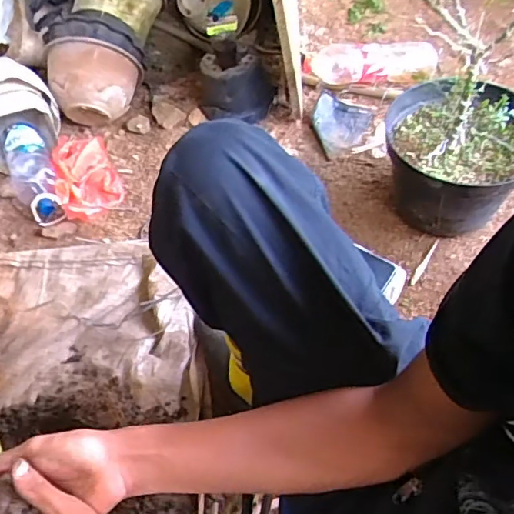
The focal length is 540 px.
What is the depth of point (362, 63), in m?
1.227
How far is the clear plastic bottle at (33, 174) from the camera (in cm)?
112.4
